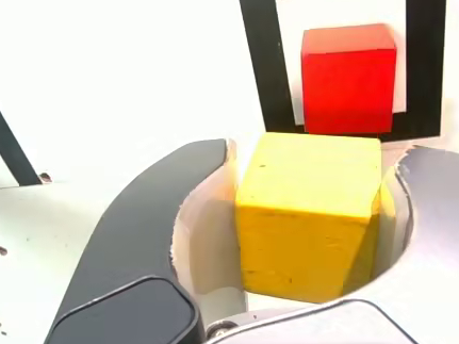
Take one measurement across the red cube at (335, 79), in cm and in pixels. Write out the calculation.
Real size ≈ 4.0 cm
Endpoints: (302, 79), (394, 79)
Size in the image = 394 - 302 = 92 px
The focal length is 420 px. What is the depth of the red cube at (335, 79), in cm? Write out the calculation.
Distance = focal length × real size / size in the image = 420 × 4.0 / 92 = 18.3 cm
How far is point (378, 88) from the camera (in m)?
0.184
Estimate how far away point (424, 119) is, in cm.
22.9
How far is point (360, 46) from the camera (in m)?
0.180
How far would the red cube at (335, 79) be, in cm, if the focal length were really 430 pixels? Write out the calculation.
Distance = focal length × real size / size in the image = 430 × 4.0 / 92 = 18.7 cm
